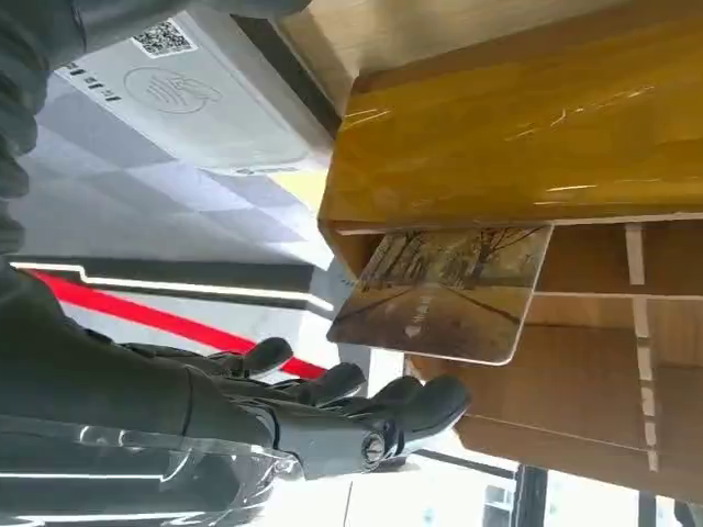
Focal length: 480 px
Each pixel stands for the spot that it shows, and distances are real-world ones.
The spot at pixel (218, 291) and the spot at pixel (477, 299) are 363 cm apart.
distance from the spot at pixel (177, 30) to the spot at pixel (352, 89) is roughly 7 cm
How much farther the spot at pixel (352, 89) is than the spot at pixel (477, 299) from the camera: 7 cm.
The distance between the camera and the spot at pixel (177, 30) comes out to 15 cm.
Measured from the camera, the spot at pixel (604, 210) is 12 cm away.
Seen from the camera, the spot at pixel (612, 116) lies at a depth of 13 cm.
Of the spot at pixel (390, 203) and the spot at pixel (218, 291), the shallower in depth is the spot at pixel (390, 203).
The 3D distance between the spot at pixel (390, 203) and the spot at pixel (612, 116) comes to 7 cm.
